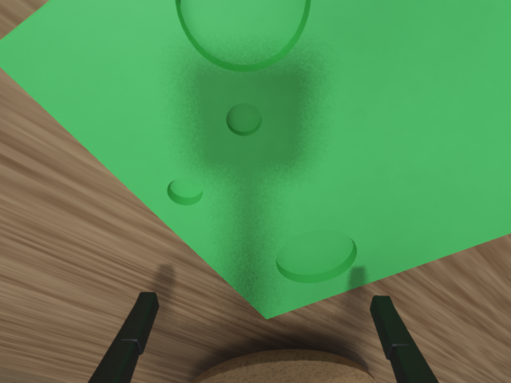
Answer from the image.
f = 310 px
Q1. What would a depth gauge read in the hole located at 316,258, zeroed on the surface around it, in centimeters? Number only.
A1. 0.6

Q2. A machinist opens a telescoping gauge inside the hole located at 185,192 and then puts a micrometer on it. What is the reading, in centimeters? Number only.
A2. 1.4

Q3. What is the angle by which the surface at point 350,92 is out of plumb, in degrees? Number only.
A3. 90

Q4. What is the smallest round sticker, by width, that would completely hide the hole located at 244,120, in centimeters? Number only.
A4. 1.2

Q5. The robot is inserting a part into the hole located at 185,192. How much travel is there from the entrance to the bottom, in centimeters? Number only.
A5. 0.5

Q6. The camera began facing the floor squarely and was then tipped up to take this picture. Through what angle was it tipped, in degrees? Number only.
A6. 38

